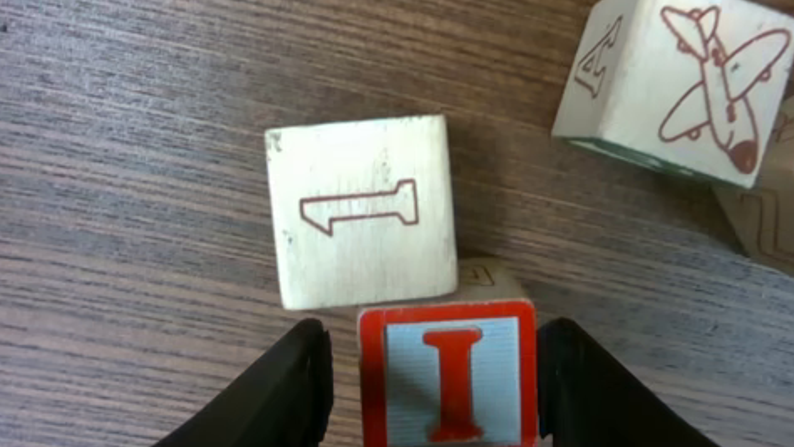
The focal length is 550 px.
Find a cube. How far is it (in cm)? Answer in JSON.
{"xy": [684, 59], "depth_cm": 9.3}
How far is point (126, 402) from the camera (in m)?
0.120
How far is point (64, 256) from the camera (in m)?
0.117
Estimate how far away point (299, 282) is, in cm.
9.1
